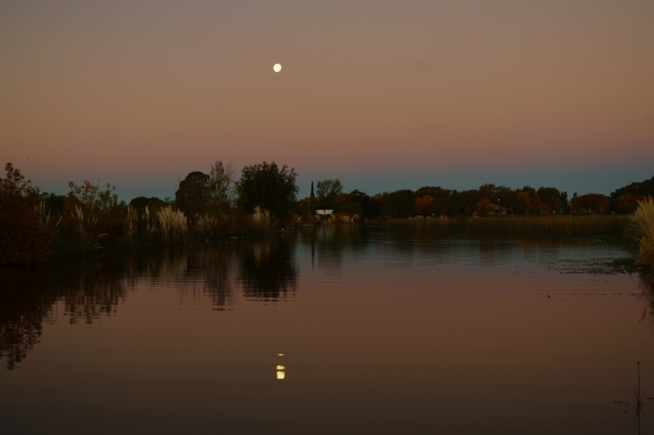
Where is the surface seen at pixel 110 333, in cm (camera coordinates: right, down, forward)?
(-269, 145, 733)

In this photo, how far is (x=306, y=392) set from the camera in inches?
194

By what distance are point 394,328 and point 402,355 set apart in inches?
57.4

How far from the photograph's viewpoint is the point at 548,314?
8.63m

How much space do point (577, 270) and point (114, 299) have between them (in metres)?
11.3

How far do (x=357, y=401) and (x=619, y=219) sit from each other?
40.6 metres

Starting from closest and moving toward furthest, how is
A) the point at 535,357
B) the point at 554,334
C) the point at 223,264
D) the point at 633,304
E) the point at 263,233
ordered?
the point at 535,357 → the point at 554,334 → the point at 633,304 → the point at 223,264 → the point at 263,233

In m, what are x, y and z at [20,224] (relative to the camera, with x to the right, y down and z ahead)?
(-8.10, 0.19, 15.56)

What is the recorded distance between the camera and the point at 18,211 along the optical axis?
15.6 metres

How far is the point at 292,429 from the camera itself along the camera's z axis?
4.10m

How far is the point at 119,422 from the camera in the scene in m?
4.26

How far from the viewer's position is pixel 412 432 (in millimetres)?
4043

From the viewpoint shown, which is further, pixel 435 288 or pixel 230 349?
pixel 435 288

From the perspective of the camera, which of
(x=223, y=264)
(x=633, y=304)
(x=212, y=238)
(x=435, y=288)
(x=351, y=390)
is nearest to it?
(x=351, y=390)

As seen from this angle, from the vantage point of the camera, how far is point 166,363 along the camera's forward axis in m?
5.88

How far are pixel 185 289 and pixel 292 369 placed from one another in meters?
6.55

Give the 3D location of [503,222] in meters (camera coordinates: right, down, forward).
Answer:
(15.26, 0.41, 51.03)

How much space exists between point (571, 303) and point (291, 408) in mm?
6752

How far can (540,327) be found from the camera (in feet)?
25.1

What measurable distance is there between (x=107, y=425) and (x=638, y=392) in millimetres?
4186

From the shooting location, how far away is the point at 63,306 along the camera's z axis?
949 centimetres

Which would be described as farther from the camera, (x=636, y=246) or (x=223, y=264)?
(x=636, y=246)

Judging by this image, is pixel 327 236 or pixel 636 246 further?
pixel 327 236
